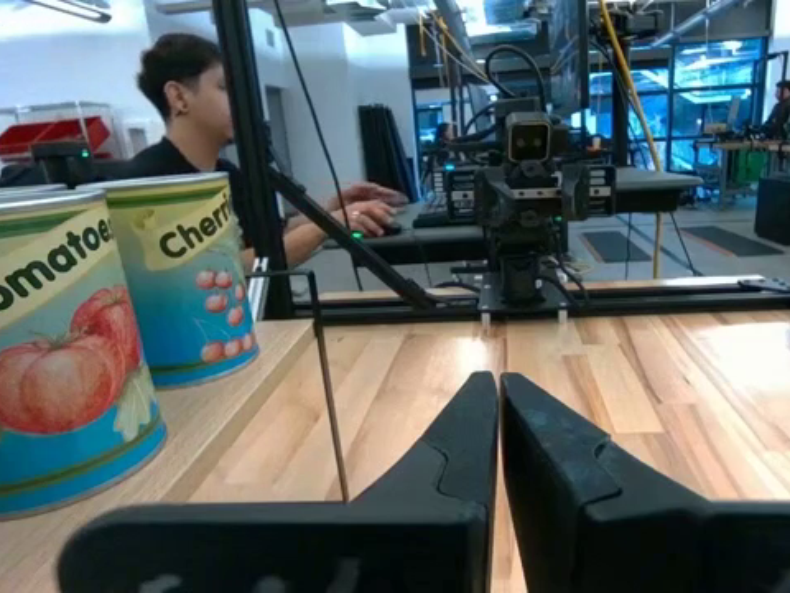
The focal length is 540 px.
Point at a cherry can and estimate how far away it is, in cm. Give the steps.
Location: (185, 270)
Edges: (162, 178), (212, 378)
Size in the image = √((212 - 162)² + (378 - 178)²) = 206 px
True size ≈ 9.9 cm
Distance from the camera = focal length · true size / size in the image = 540 · 9.9 / 206 = 26.0 cm
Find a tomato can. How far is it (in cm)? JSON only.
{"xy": [37, 345], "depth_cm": 16.7}
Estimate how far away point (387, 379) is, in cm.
60.1
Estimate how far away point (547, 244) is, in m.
0.750
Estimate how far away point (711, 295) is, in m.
0.767
